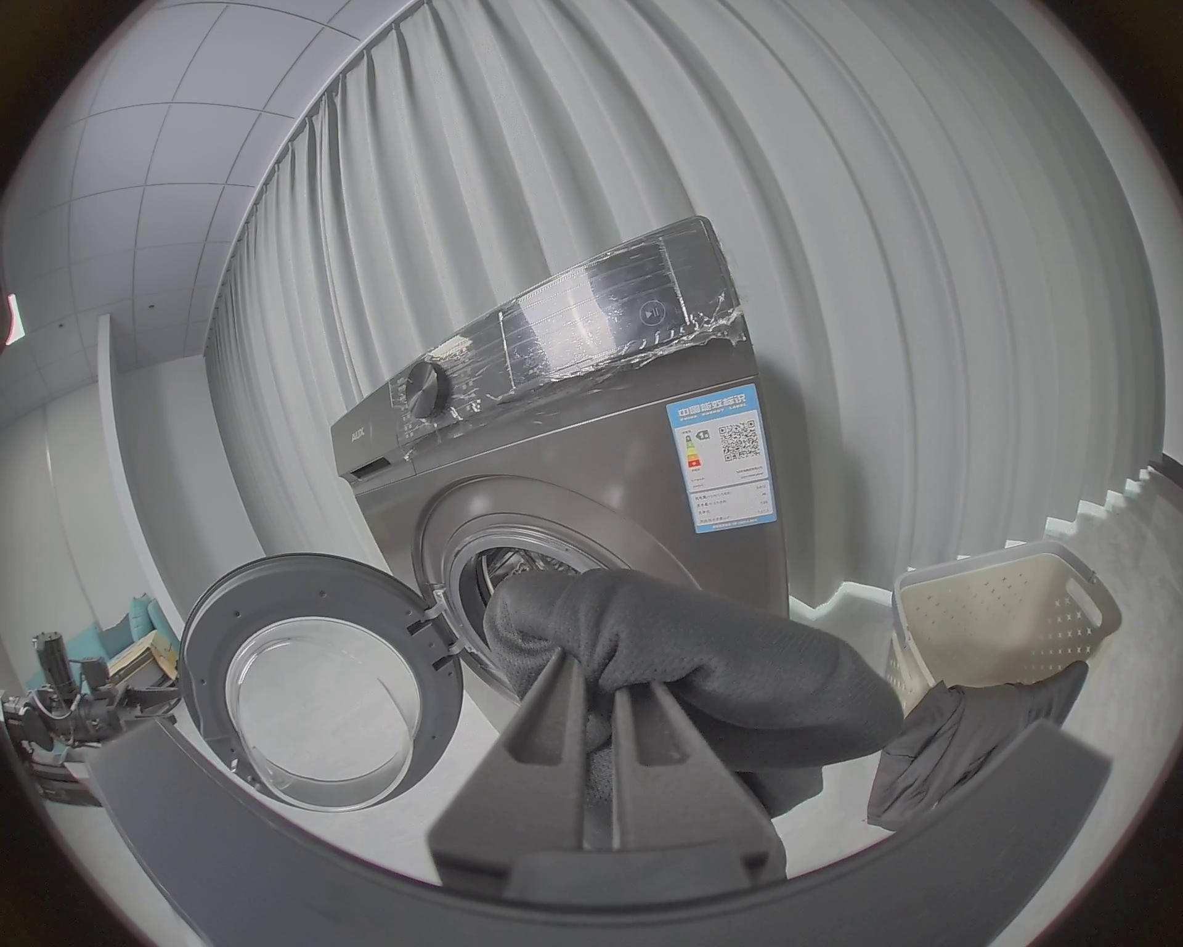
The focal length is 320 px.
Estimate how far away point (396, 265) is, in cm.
85.2
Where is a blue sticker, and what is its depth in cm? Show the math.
Location: (716, 429)
Edge pixels: (682, 471), (767, 451)
Size in pixels = √((767 − 682)² + (471 − 451)²) = 87 px
Real size ≈ 6.7 cm
Distance = focal length × real size / size in pixels = 320 × 6.7 / 87 = 24.6 cm
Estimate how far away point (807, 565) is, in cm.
75.9
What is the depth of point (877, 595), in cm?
70.5
